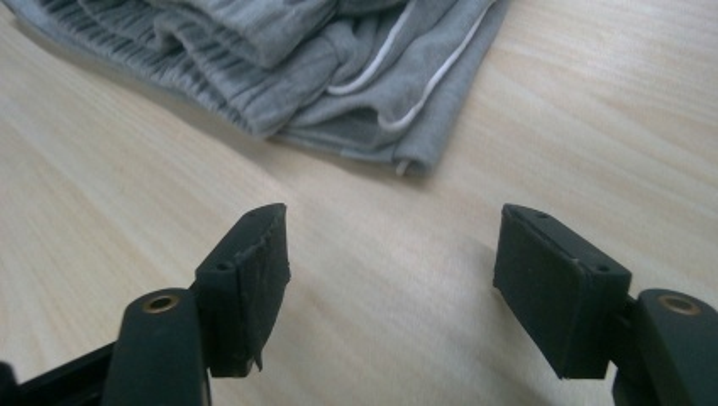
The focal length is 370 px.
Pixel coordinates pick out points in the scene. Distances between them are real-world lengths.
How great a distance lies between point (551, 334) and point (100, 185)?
0.17 m

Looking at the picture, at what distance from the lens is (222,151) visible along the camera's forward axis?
0.15m

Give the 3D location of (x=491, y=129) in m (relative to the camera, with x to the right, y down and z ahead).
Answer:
(0.051, -0.028, 0.142)

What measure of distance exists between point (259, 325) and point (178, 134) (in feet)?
0.38

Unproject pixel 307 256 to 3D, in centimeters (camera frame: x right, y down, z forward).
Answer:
(-1.8, 1.9, 12.7)

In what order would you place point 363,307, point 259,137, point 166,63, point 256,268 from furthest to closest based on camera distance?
point 166,63 > point 259,137 > point 363,307 > point 256,268

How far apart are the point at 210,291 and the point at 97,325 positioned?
3.51 inches

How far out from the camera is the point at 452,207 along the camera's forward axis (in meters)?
0.13

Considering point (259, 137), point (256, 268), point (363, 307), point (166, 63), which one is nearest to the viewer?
point (256, 268)

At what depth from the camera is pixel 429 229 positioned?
0.13 meters

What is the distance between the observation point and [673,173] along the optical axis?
0.12 metres

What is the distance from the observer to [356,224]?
130mm

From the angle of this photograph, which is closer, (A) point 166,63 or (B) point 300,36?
(B) point 300,36

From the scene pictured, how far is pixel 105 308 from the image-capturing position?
126 millimetres

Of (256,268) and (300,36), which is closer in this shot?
(256,268)

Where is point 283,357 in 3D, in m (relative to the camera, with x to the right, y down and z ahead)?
(-0.023, 0.048, 0.113)

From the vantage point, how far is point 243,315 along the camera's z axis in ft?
0.22

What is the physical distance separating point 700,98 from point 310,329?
0.536 feet

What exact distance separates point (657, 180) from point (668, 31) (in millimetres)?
74

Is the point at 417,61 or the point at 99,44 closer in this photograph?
the point at 417,61

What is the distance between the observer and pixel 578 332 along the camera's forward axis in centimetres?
6.7

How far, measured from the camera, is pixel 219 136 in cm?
15.5

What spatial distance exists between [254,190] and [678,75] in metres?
0.17
